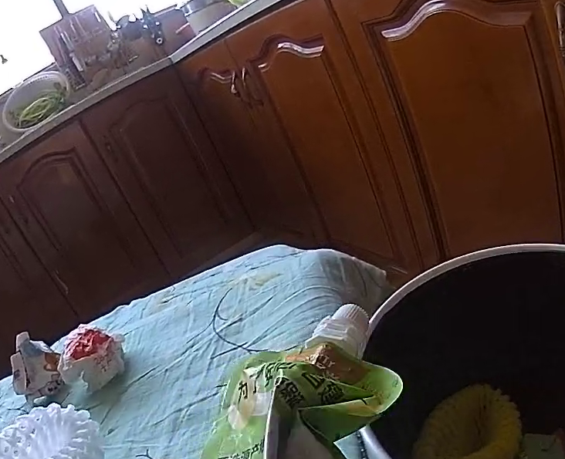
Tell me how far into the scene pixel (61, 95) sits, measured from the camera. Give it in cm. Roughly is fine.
about 170 centimeters
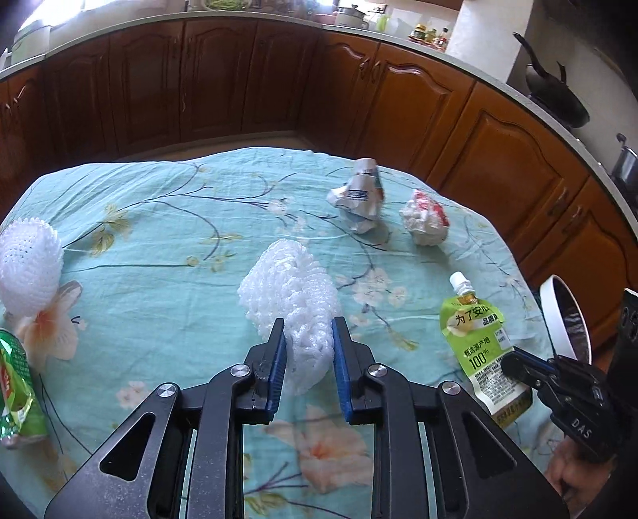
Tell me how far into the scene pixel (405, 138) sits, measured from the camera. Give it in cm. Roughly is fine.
about 81 centimeters
